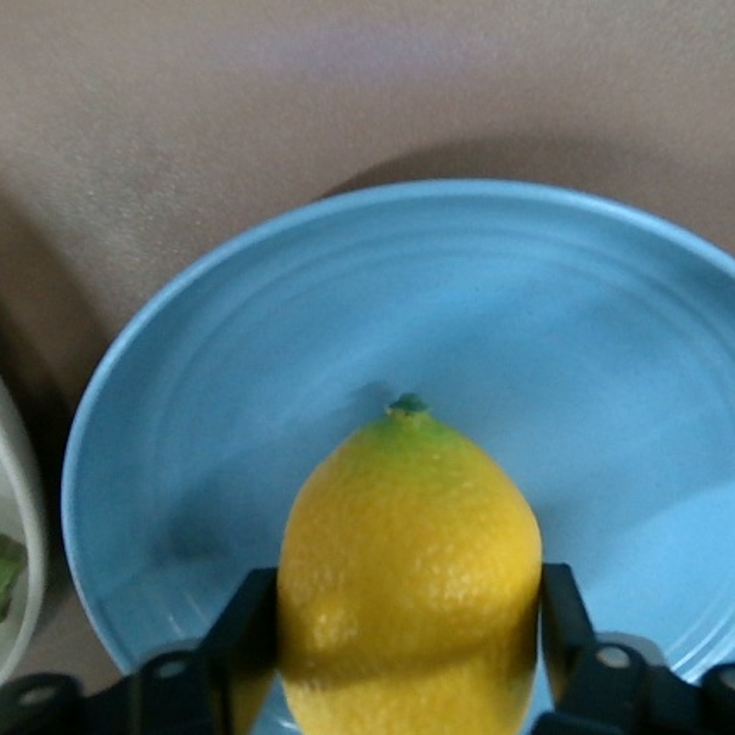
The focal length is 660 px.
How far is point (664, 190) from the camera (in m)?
0.152
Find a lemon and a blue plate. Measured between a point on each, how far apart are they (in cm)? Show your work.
Lemon: at (409, 550), depth: about 12.8 cm
Blue plate: at (586, 365), depth: about 16.0 cm
Gap across the image: about 5.4 cm
Depth gap = 16.0 - 12.8 = 3.2 cm
Straight-line distance = sqrt(gap across the image^2 + depth gap^2) = sqrt(5.4^2 + 3.2^2) = 6.3 cm
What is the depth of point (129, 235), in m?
0.160
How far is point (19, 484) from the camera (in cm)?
15.6
